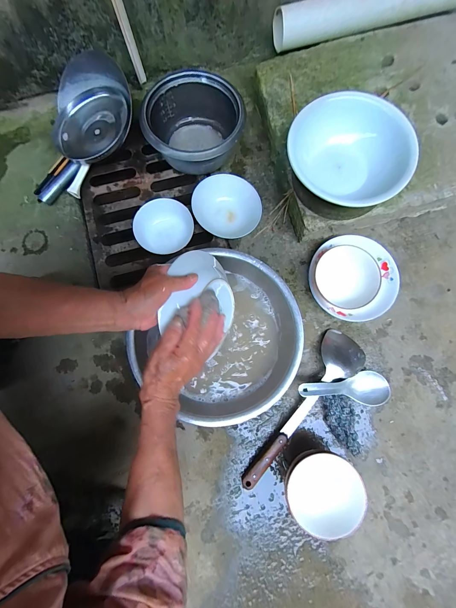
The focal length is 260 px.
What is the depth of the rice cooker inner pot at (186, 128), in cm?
59.8
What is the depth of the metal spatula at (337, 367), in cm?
52.3
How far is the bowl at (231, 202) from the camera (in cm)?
59.1
